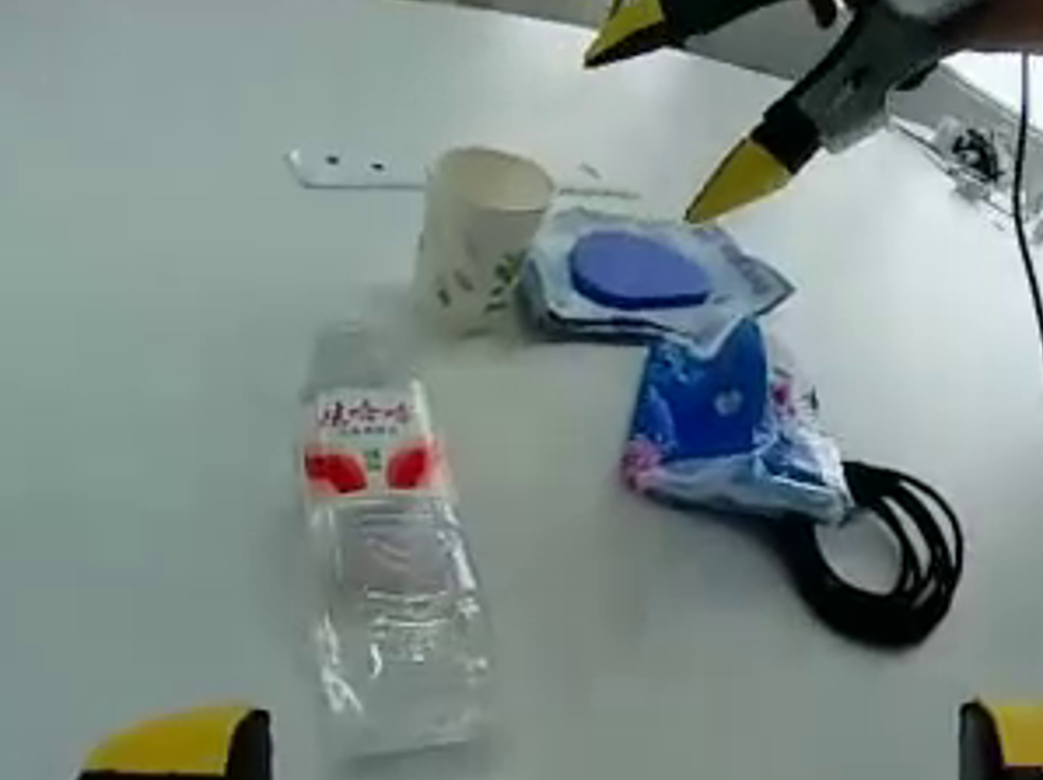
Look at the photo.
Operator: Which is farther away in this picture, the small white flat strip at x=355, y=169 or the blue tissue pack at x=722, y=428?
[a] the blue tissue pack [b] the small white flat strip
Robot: [b] the small white flat strip
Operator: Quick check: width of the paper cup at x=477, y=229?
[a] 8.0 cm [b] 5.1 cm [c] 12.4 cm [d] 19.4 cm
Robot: [b] 5.1 cm
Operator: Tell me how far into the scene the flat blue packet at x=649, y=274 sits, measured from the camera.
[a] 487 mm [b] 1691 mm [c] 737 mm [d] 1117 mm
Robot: [a] 487 mm
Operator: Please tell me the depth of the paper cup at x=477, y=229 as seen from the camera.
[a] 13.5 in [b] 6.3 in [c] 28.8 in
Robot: [a] 13.5 in
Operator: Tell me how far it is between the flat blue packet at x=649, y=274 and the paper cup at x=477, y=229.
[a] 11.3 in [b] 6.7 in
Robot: [b] 6.7 in
